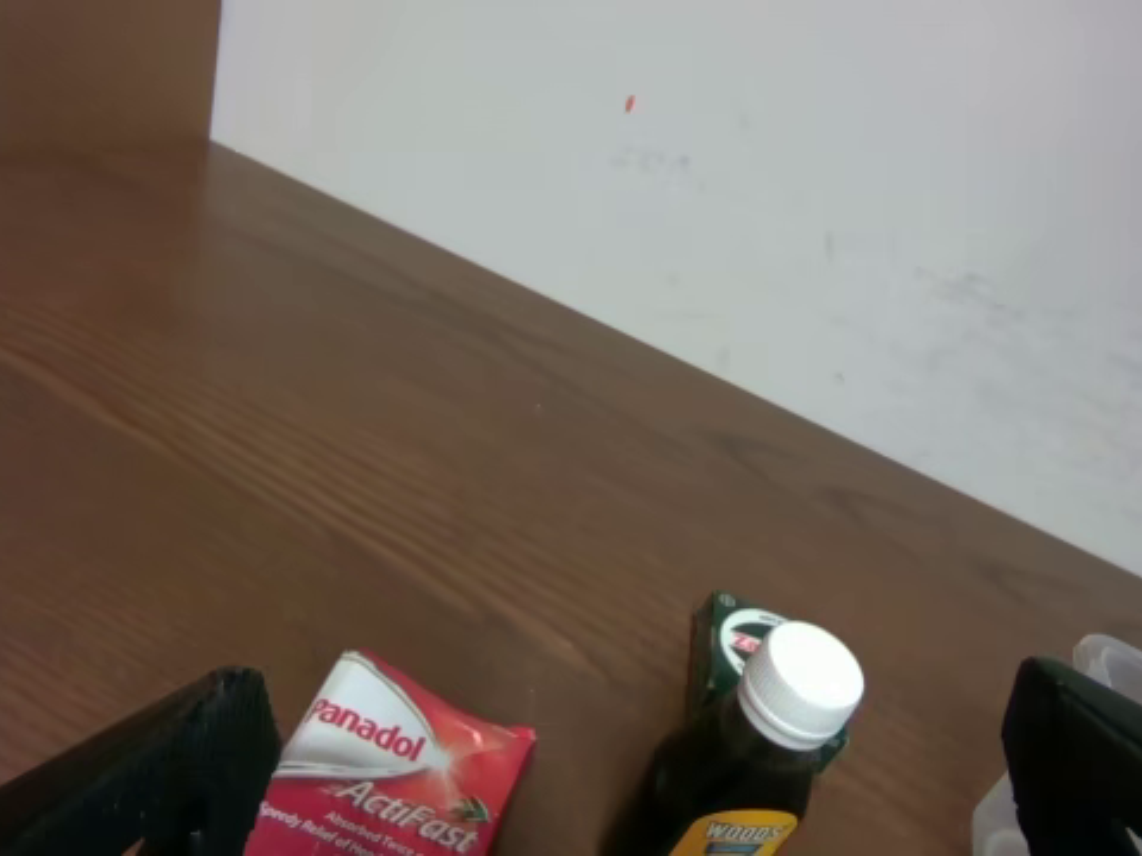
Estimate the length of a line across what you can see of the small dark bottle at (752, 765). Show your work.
Actual size ≈ 3.9 cm
Endpoints: (685, 726), (807, 798)
Size in the image = sqrt((807 - 685)^2 + (798 - 726)^2) = 142 px
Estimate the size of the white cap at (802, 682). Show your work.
Actual size ≈ 3.3 cm
Endpoints: (766, 737), (832, 638)
Size in the image = sqrt((832 - 766)^2 + (737 - 638)^2) = 119 px
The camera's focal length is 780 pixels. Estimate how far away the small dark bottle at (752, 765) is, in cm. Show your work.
Distance from the camera = focal length * actual size / size in the image = 780 * 3.9 / 142 = 21.4 cm
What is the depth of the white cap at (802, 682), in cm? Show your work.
Distance from the camera = focal length * actual size / size in the image = 780 * 3.3 / 119 = 21.6 cm
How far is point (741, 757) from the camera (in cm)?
21.2
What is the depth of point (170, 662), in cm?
26.5
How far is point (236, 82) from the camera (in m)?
0.644
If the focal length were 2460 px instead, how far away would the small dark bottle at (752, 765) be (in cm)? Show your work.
Distance from the camera = focal length * actual size / size in the image = 2460 * 3.9 / 142 = 67.6 cm
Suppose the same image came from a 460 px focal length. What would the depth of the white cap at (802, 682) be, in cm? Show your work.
Distance from the camera = focal length * actual size / size in the image = 460 * 3.3 / 119 = 12.8 cm
